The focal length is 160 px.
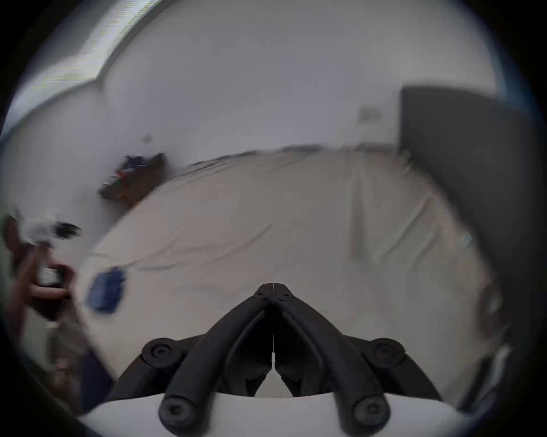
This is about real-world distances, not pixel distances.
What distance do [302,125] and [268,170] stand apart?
1.536 feet

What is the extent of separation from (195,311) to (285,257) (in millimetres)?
278

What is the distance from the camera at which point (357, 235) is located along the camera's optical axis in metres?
0.464

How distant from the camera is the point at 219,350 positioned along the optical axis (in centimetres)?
4.7

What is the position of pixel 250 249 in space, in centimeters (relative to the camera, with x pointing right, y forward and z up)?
(-6.8, 47.6, -9.3)

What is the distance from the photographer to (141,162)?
121.2 centimetres

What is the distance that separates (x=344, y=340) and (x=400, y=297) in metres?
0.390

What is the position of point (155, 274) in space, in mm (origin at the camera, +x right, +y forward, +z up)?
(-385, 418, -183)

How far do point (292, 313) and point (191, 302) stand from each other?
1.273 feet

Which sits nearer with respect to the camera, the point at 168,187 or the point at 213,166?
the point at 168,187

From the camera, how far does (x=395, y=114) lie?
792 mm

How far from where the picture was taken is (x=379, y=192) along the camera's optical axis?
0.625m

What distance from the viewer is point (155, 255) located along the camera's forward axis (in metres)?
0.489

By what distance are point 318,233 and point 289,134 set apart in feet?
3.017

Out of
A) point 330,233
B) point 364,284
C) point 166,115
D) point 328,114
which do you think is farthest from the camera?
point 166,115

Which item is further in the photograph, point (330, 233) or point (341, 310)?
point (330, 233)

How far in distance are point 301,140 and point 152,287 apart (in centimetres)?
124.1

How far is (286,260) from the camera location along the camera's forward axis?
42.9cm

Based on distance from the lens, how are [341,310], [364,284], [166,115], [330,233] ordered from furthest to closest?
1. [166,115]
2. [330,233]
3. [364,284]
4. [341,310]

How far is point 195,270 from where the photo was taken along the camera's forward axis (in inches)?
16.91

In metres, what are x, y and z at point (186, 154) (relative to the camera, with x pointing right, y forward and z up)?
(-0.854, 1.366, 0.639)

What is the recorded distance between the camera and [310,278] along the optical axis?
1.233 ft
